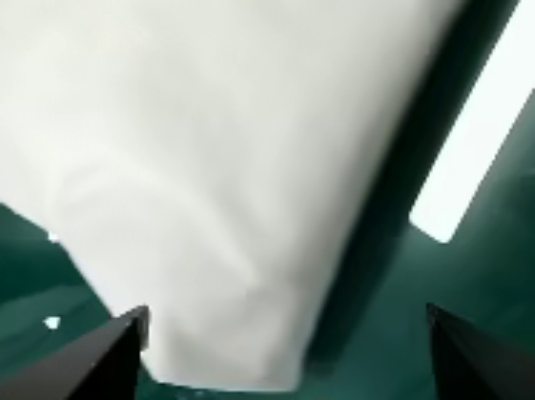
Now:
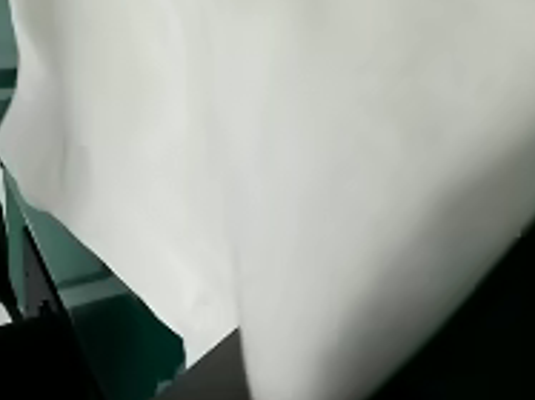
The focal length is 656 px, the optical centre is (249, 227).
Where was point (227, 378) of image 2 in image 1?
on the gripper
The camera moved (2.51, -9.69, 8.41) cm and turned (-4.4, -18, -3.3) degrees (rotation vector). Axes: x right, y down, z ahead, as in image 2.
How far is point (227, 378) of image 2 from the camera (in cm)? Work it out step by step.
In image 1: it moves with the camera, so can't triangulate
Depth by eye ≈ 12.1 cm
